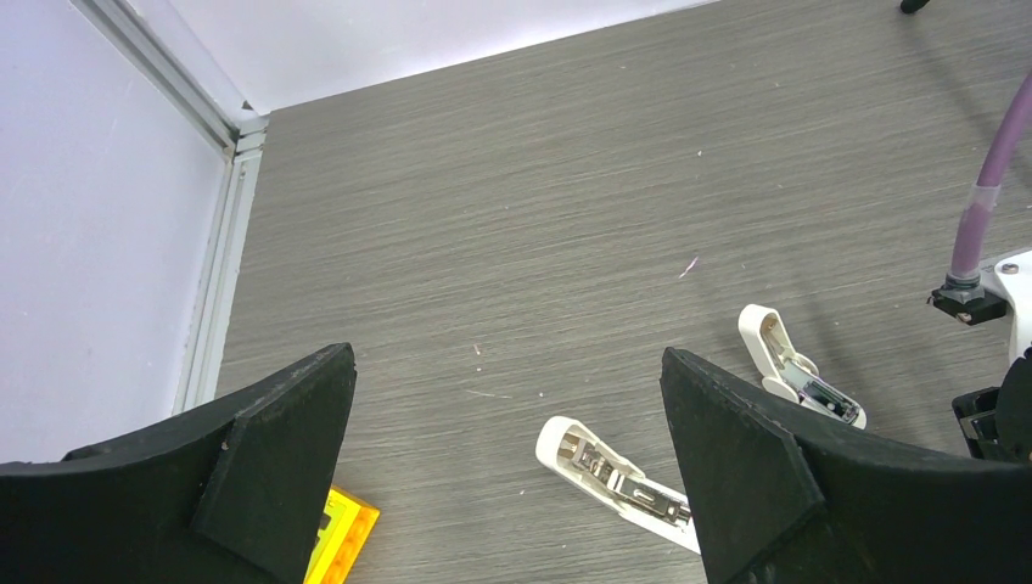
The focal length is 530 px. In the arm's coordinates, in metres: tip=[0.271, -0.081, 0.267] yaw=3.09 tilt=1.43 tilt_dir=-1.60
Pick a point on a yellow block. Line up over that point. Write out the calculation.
Yellow block: at (349, 514)
Going straight down, the gripper lands at: (565, 479)
Error right in the picture ≈ -0.155 m
Error up in the picture ≈ -0.002 m
Picture right, in the arm's axes = (cos(yaw), sin(yaw)) = (cos(3.09), sin(3.09)) = (-0.999, 0.052)
Picture up, in the arm's axes = (-sin(yaw), cos(yaw)) = (-0.052, -0.999)
Move = error right × picture right + error up × picture up = -0.155 × (-0.999, 0.052) + (-0.002) × (-0.052, -0.999) = (0.155, -0.006) m
Goal = tip + move = (0.271, -0.081) + (0.155, -0.006) = (0.426, -0.087) m
Length of the move = √(0.155² + (-0.006)²) = 0.155 m
Lined up before moving (within 0.02 m)? 0.155 ≥ 0.02, so no
